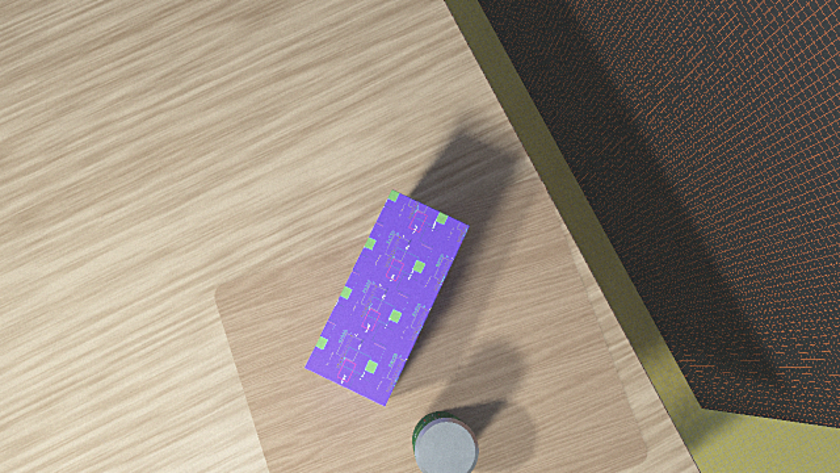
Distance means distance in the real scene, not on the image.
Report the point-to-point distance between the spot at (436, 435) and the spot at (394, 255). 189 millimetres
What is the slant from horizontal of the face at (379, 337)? 0°
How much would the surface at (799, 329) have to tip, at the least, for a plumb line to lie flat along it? 0°
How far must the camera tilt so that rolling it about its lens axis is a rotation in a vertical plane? 81°
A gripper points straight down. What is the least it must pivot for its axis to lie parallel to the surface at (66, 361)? 90°
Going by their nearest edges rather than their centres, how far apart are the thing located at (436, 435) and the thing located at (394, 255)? 45 millimetres
